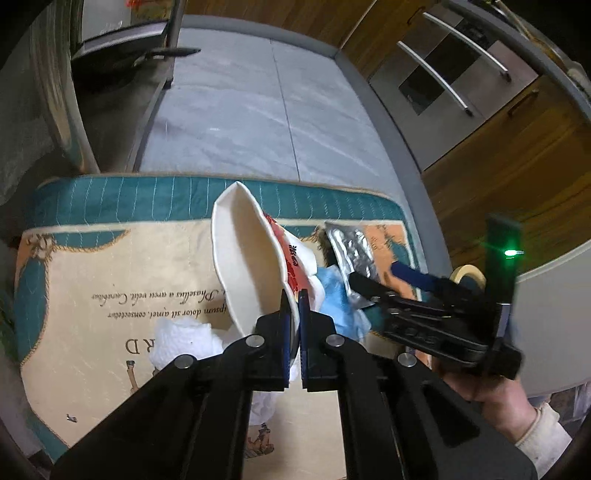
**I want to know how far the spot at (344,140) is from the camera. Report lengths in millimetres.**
741 millimetres

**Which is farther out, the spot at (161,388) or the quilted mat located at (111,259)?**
the quilted mat located at (111,259)

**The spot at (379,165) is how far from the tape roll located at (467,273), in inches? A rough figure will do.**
22 inches

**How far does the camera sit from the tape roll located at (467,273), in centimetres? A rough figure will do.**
32 centimetres

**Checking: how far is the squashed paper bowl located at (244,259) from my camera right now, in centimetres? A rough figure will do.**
13 centimetres

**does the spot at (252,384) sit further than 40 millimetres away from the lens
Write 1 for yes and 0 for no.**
1

